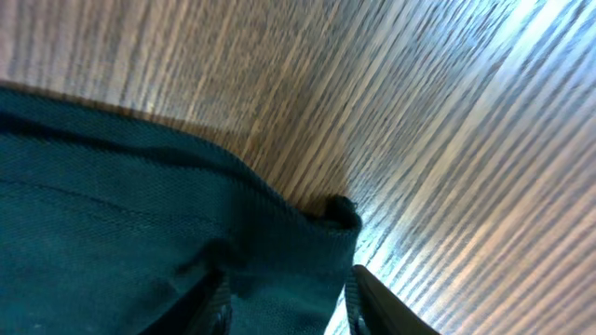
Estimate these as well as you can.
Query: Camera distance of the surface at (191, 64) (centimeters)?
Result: ~7 centimetres.
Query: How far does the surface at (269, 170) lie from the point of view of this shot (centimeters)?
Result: ~8 centimetres.
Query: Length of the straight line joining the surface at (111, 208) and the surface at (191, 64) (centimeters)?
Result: ~4 centimetres.
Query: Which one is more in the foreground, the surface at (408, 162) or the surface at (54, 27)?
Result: The surface at (54, 27).
